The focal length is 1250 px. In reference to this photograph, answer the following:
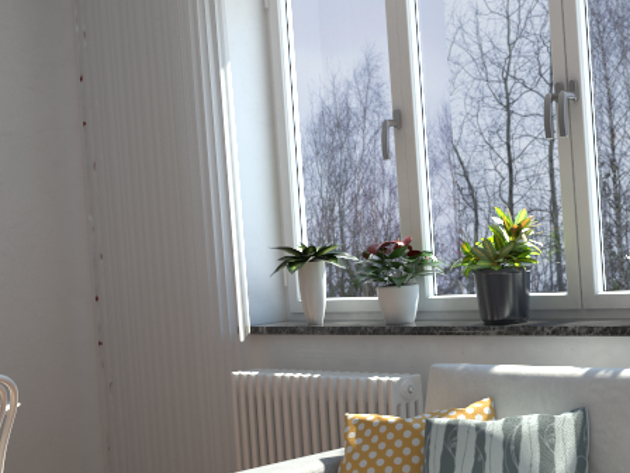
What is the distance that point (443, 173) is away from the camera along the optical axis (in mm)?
4501

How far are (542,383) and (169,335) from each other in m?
2.18

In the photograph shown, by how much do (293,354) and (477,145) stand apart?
3.57 feet

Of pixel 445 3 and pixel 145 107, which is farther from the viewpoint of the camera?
pixel 145 107

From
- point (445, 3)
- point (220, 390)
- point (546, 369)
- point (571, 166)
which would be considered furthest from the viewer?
point (220, 390)

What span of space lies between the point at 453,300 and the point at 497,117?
2.20 ft

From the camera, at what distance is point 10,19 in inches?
222

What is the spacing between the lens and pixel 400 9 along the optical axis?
15.0ft

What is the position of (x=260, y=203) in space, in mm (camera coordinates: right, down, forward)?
(-215, -133, 5096)

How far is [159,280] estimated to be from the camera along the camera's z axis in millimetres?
5294

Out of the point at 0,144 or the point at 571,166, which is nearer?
the point at 571,166

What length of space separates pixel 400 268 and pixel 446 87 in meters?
0.67

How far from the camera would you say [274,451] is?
4.56 meters

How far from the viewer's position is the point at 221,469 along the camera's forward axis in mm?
5042

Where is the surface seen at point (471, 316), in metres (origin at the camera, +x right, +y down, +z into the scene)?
(0.56, 0.28, 4.39)

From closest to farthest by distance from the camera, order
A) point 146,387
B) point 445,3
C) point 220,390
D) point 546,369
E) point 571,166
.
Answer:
point 546,369 < point 571,166 < point 445,3 < point 220,390 < point 146,387

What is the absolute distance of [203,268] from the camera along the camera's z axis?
5.05 metres

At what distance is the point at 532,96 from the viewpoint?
4.18m

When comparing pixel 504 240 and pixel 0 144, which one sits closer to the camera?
pixel 504 240

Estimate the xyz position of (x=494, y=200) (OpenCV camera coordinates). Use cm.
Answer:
(63, -13, 432)

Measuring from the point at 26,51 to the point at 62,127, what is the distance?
37cm

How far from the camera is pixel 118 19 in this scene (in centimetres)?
540

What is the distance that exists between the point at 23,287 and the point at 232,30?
1.52 m
